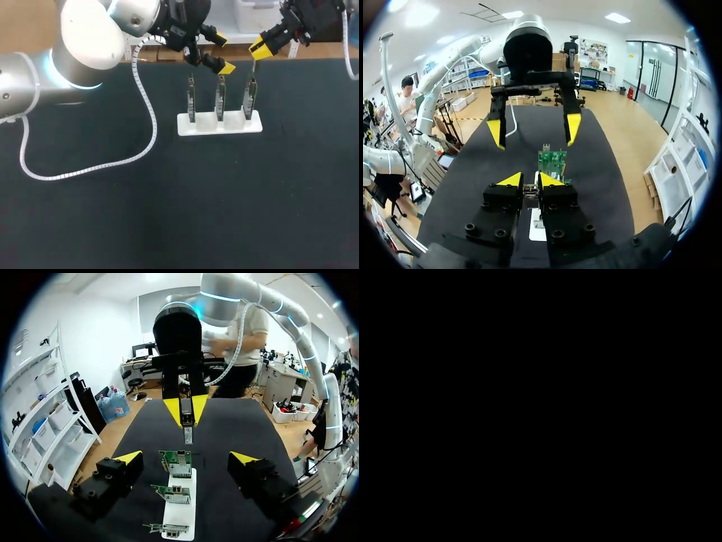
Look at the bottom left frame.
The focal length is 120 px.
Nearer to camera: the point at (121, 326), or the module at (189, 435)? -> Should be the module at (189, 435).
What's the camera's distance to the point at (143, 393)? -> Approximately 8.1ft.
What's the z-distance of the point at (153, 388) from the camera? -> Depth: 9.1ft.
